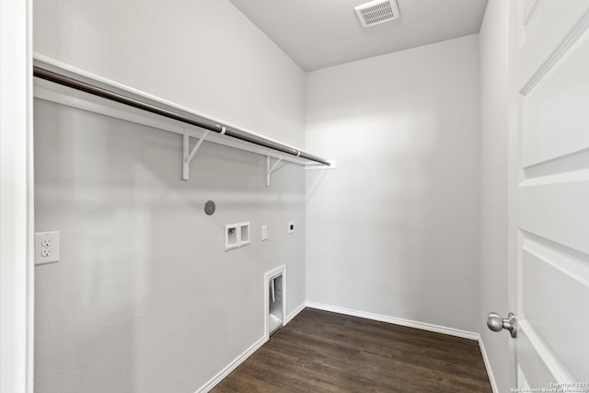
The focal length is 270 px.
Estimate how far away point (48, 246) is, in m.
0.999
